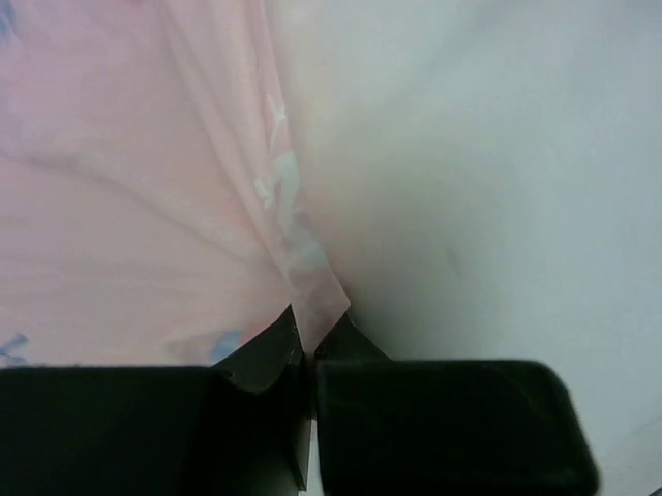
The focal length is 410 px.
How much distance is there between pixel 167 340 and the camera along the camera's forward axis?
22.9 centimetres

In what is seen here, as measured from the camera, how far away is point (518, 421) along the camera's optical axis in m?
0.032

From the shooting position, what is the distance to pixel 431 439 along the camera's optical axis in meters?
0.031

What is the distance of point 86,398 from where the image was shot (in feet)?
0.108

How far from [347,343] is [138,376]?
0.063 metres

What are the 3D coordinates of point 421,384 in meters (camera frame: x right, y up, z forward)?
(0.007, -0.011, 0.034)

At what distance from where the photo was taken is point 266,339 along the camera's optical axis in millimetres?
95

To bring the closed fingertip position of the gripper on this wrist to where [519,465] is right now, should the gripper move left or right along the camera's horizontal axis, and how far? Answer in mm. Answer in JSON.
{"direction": "right", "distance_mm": 20}

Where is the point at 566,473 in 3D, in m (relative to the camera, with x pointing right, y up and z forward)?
(0.017, -0.016, 0.030)

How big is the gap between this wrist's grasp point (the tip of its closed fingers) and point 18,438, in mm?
120

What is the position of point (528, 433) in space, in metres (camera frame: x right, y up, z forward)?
(0.015, -0.014, 0.031)

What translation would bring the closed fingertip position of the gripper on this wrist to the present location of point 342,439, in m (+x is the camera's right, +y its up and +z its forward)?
(0.007, 0.001, -0.117)

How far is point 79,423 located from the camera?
1.25 inches

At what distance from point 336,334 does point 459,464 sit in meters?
0.072

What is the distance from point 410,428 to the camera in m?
0.032

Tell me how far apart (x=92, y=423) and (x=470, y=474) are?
29mm

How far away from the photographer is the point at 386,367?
0.036 metres

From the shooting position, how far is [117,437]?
31mm
